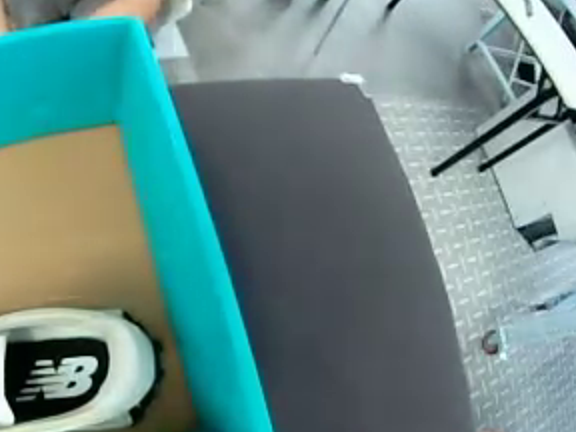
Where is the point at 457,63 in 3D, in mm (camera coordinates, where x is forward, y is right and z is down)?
(2298, 1047, -950)

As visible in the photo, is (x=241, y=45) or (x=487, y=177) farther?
(x=487, y=177)

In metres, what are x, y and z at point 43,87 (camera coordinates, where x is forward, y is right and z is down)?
(0.277, -0.179, -0.110)

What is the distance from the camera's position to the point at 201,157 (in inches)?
15.95

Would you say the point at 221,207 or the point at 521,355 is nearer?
the point at 221,207

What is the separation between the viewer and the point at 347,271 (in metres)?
0.426

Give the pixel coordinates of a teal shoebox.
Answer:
(201,337)

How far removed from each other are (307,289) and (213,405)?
0.164 metres

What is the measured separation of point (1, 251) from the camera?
286 mm

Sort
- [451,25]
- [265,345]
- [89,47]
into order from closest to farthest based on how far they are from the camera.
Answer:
[89,47] < [265,345] < [451,25]

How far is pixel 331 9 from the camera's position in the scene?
194.8 centimetres

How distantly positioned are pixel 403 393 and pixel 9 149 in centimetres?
45.4

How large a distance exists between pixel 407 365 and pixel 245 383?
27.1cm

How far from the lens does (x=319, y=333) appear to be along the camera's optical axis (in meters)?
0.387

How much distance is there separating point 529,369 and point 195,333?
1.934 metres

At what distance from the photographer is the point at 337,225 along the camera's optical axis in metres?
0.441

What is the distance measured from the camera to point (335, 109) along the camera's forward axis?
505mm

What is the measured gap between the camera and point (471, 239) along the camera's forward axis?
1733 millimetres
